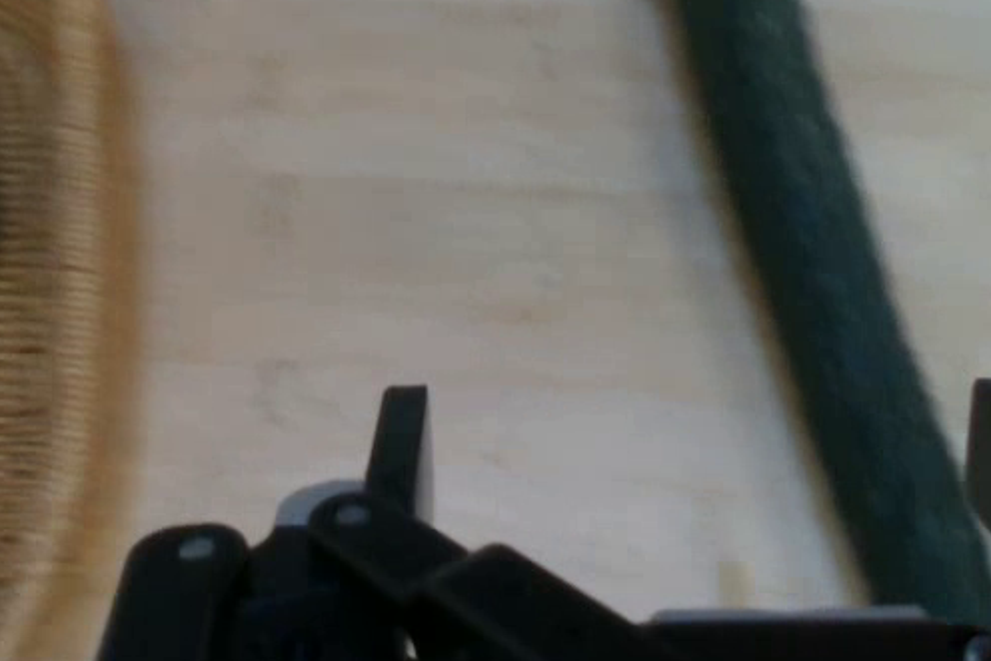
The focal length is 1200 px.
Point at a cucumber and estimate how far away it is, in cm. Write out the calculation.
Location: (882, 450)
Opposite edges: (752, 260), (866, 223)
Size in the image = sqrt((866 - 752)^2 + (260 - 223)^2) = 120 px
Real size ≈ 3.6 cm
Depth = focal length * real size / size in the image = 1200 * 3.6 / 120 = 36.0 cm
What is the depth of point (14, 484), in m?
0.393
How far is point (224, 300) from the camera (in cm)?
41.7
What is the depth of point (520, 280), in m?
0.406
